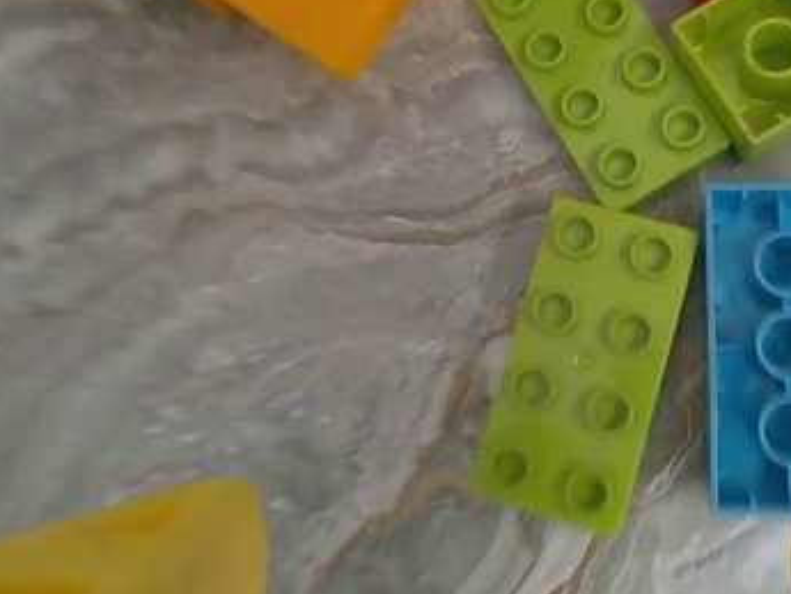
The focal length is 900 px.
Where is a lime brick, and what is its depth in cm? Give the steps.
Position in the image: (585, 361)
Endpoints: (544, 517), (627, 211)
Apparent size = sqrt((627 - 544)^2 + (517 - 211)^2) = 317 px
True size ≈ 6.3 cm
Distance from the camera = focal length * true size / apparent size = 900 * 6.3 / 317 = 17.9 cm
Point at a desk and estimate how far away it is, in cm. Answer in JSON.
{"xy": [115, 280], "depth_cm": 22.5}
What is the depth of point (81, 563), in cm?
7.1
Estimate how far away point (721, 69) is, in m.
0.200
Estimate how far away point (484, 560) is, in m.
0.196
